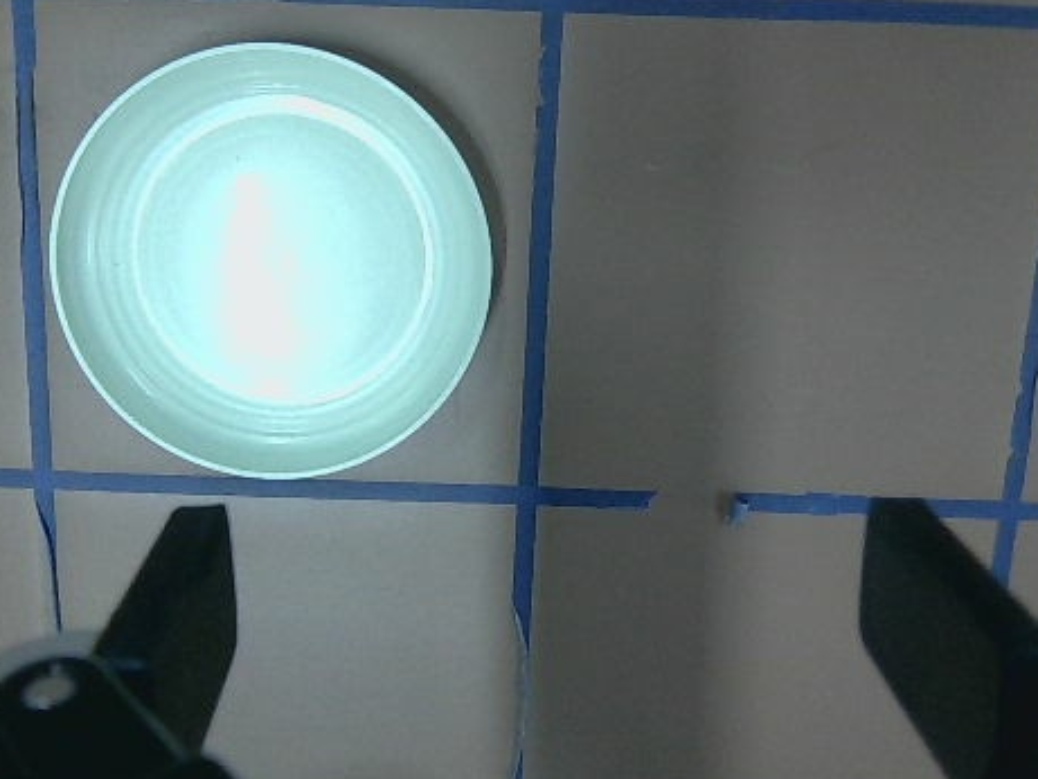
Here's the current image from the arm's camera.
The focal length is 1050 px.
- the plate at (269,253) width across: 197 mm
